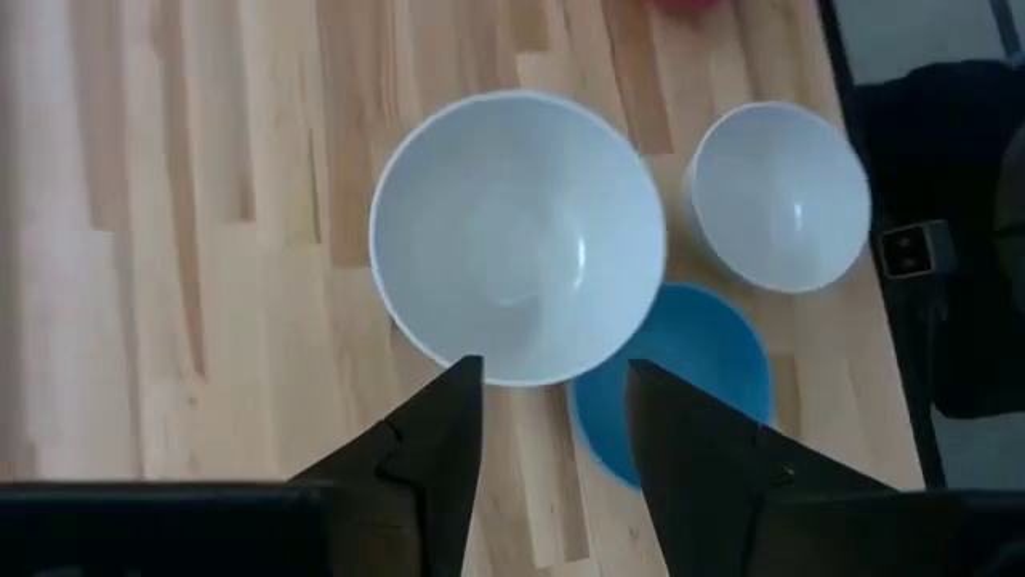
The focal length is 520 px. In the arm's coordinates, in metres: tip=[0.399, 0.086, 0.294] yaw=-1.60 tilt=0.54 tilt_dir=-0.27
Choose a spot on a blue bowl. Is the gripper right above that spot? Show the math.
Blue bowl: at (695, 337)
Where the gripper would land: (475, 383)
Offset right in the picture ≈ 0.173 m
Offset up in the picture ≈ 0.036 m
Picture right, in the arm's axes = (cos(yaw), sin(yaw)) = (cos(-1.60), sin(-1.60)) = (-0.029, -1.000)
Picture up, in the arm's axes = (-sin(yaw), cos(yaw)) = (1.000, -0.029)
Move = offset right × picture right + offset up × picture up = 0.173 × (-0.029, -1.000) + 0.036 × (1.000, -0.029) = (0.031, -0.174) m
Target = tip + move = (0.399, 0.086) + (0.031, -0.174) = (0.430, -0.088) m
Length of the move = √(0.031² + (-0.174)²) = 0.177 m
Lined up (within 0.02 m)? 0.177 ≥ 0.02, so no
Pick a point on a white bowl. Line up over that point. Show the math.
White bowl: at (518, 221)
Where the gripper would land: (475, 383)
Offset right in the picture ≈ 0.017 m
Offset up in the picture ≈ 0.096 m
Picture right, in the arm's axes = (cos(yaw), sin(yaw)) = (cos(-1.60), sin(-1.60)) = (-0.029, -1.000)
Picture up, in the arm's axes = (-sin(yaw), cos(yaw)) = (1.000, -0.029)
Move = offset right × picture right + offset up × picture up = 0.017 × (-0.029, -1.000) + 0.096 × (1.000, -0.029) = (0.096, -0.020) m
Target = tip + move = (0.399, 0.086) + (0.096, -0.020) = (0.495, 0.066) m
Length of the move = √(0.096² + (-0.020)²) = 0.098 m
Already lined up (within 0.02 m)? 0.098 ≥ 0.02, so no
